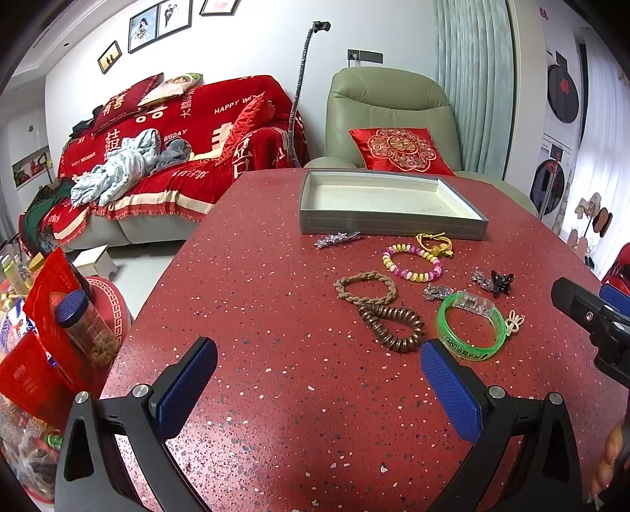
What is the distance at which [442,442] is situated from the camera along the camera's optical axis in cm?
11.9

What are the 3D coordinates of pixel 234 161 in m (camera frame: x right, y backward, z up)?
(-0.323, -0.845, 0.422)

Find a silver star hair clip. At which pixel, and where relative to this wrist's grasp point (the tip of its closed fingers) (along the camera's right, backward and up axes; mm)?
[337,239], offset (25, -178, 73)

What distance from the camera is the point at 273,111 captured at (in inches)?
40.71

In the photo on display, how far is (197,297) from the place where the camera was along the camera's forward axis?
0.238 m

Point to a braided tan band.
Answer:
(366, 288)

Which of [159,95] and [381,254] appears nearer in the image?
[381,254]

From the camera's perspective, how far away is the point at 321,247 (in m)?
0.303

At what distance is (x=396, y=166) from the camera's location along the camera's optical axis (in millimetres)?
867

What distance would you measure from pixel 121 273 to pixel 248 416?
1523 mm

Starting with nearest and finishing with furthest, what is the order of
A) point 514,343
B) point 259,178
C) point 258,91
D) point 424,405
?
point 424,405 < point 514,343 < point 259,178 < point 258,91

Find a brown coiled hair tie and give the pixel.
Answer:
[394,323]

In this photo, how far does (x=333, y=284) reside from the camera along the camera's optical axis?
0.241m

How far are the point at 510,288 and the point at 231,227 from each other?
1.350 ft

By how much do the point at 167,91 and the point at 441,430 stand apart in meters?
1.985

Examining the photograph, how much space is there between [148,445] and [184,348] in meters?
0.167

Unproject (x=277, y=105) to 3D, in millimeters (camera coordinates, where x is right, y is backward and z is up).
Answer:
(-257, -1267, 1033)

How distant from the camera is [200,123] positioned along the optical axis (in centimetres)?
125.4

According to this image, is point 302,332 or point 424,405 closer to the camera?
point 424,405

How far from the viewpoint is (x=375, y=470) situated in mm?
111
